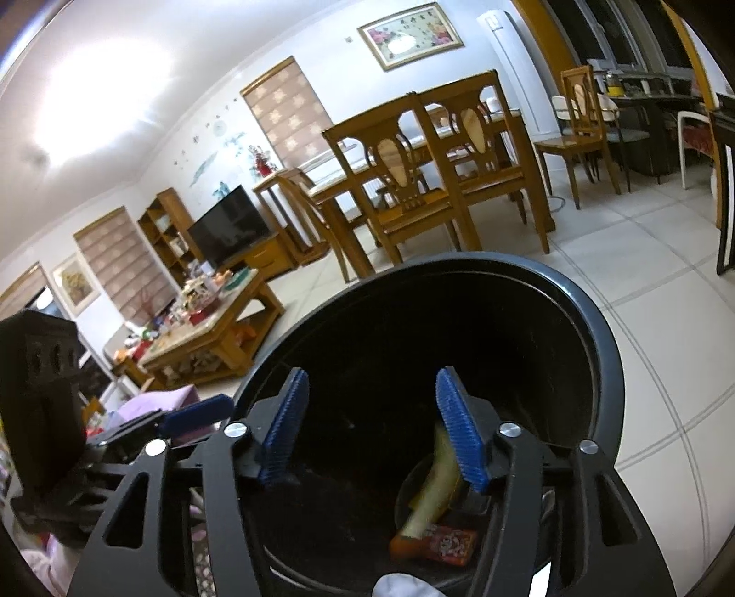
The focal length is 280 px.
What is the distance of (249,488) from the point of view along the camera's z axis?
6.0 centimetres

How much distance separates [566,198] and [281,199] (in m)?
2.953

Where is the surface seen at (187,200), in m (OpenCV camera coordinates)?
(-2.745, -1.600, 3.411)

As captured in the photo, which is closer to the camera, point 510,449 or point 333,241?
point 510,449

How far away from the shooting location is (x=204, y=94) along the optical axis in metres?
2.415

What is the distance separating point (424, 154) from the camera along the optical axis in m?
1.174

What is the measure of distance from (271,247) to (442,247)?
207.3 centimetres

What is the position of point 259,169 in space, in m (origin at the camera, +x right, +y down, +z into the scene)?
(-1.226, -1.526, 2.732)

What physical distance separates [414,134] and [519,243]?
1827mm

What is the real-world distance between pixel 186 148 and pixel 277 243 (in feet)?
7.053

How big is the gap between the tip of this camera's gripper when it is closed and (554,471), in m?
0.088

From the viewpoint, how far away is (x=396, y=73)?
2.301 meters

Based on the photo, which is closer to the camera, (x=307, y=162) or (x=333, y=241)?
(x=333, y=241)

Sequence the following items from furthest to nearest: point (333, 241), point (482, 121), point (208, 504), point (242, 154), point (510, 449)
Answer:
point (242, 154), point (333, 241), point (482, 121), point (510, 449), point (208, 504)

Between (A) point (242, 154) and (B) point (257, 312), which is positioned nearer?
(B) point (257, 312)

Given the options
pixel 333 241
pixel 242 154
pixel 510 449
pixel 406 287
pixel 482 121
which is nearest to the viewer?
pixel 510 449

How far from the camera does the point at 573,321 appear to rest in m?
0.141

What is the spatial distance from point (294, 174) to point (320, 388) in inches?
82.74

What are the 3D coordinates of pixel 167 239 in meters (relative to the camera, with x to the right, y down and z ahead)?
(-3.055, -1.014, 3.423)

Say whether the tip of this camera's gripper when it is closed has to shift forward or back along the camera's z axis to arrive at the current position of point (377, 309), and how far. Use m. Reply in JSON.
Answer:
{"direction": "forward", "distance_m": 0.132}

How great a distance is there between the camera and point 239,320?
2264 millimetres

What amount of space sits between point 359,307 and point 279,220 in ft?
10.526

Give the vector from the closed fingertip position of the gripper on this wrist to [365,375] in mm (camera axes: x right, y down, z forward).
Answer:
(-6, 30, 142)

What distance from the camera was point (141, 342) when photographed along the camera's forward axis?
261.4 centimetres

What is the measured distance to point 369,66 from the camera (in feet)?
7.503

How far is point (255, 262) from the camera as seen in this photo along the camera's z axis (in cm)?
325.7

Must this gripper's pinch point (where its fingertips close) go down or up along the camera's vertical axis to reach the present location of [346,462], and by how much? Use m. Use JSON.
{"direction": "down", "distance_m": 0.114}
